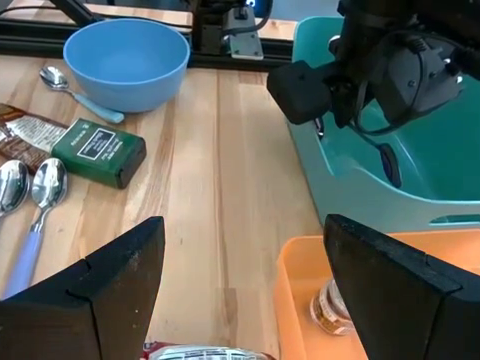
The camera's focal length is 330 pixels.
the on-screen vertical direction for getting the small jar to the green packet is up
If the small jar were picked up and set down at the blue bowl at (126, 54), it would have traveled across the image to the left.
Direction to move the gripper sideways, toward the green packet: left.
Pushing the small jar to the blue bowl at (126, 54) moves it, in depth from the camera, farther
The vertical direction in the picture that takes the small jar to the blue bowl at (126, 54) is up.
